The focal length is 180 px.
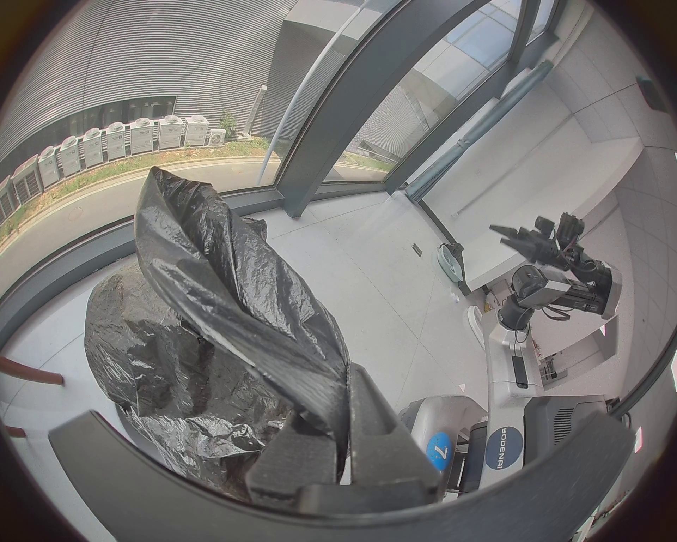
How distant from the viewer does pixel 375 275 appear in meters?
0.912

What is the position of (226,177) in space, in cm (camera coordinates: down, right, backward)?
(-30.5, -36.3, -50.0)

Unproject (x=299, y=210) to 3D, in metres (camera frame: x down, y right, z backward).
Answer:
(-0.259, -0.162, -0.753)

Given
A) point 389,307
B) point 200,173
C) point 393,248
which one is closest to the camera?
point 200,173

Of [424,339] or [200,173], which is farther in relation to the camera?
[424,339]

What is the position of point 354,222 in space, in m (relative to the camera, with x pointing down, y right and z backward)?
(-0.290, 0.103, -1.064)

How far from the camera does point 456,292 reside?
1.577 metres

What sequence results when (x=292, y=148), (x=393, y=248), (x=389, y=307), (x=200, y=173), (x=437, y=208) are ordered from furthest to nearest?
(x=437, y=208) > (x=393, y=248) > (x=389, y=307) > (x=292, y=148) > (x=200, y=173)

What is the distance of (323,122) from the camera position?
1.646 ft

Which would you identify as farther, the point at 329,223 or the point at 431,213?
the point at 431,213

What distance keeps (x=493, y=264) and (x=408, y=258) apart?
3.608 ft

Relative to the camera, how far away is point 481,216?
2087mm

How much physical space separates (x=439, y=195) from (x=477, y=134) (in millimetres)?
988

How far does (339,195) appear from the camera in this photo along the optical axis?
111.4 centimetres

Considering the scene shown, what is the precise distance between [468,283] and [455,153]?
1531mm

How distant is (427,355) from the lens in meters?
0.838

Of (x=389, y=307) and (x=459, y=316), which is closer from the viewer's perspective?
(x=389, y=307)

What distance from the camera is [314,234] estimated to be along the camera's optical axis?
798mm

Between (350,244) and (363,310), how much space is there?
0.357 metres

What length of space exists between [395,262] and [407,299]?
0.248 meters

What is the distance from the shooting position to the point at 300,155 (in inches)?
23.90

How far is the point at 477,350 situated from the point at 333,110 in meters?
1.950

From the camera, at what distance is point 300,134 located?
1.846ft
